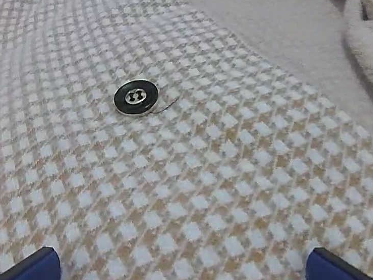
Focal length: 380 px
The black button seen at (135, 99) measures 2.8 cm across.
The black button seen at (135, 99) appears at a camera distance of 23.1 cm.
